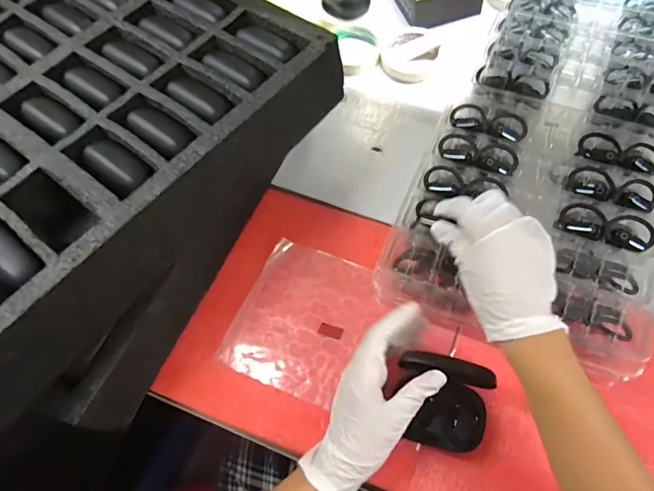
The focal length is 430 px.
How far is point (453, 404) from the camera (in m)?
0.366
